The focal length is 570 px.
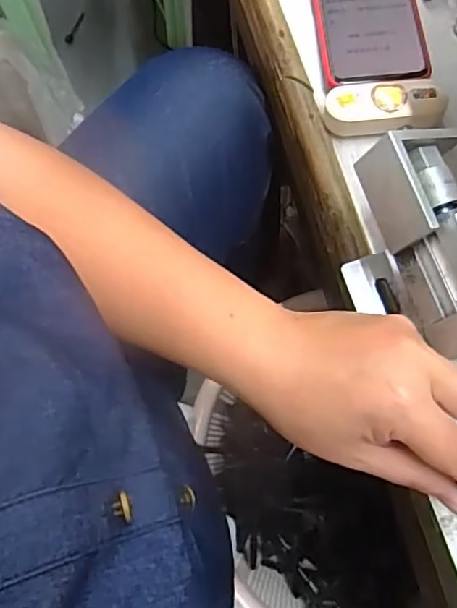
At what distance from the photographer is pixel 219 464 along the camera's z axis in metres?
0.540

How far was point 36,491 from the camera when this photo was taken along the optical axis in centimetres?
20.5

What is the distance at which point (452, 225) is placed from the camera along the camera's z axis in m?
0.293

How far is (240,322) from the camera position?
1.000ft

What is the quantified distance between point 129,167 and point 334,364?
234 millimetres

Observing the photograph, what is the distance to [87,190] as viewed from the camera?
0.332m

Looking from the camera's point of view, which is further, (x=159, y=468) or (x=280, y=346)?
(x=280, y=346)

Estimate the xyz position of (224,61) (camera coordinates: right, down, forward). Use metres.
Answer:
(-0.004, -0.197, 0.447)

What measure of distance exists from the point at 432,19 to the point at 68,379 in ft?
1.281

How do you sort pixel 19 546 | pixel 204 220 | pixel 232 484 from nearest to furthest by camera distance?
pixel 19 546
pixel 204 220
pixel 232 484

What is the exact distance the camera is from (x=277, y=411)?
29.1 cm

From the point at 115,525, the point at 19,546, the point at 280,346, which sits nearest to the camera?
the point at 19,546

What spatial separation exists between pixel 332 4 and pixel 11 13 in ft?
2.461

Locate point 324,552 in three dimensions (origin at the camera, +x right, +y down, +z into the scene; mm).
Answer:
(87, 222, 543)

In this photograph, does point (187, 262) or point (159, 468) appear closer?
point (159, 468)

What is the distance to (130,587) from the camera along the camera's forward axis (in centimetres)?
22.4

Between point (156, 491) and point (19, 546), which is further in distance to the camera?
point (156, 491)

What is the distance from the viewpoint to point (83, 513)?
0.215 m

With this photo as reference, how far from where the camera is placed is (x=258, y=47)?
0.464 m

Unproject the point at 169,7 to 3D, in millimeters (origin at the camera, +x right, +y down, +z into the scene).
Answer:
(-118, -586, 1083)

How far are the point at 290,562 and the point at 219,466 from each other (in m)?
0.126

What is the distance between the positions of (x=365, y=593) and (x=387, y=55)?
464 mm

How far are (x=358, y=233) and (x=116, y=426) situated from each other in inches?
8.34
